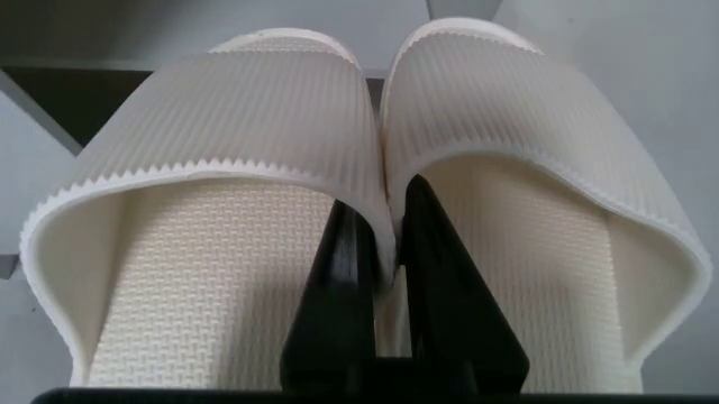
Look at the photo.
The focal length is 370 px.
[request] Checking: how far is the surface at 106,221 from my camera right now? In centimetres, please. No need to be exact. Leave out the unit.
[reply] 11
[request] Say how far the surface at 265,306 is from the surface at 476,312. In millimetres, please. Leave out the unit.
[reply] 67
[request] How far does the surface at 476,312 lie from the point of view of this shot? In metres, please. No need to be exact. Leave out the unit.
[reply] 0.07
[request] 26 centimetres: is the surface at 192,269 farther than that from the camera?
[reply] No
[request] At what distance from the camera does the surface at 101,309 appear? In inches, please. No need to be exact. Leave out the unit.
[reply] 4
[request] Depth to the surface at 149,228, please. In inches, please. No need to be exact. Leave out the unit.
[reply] 5
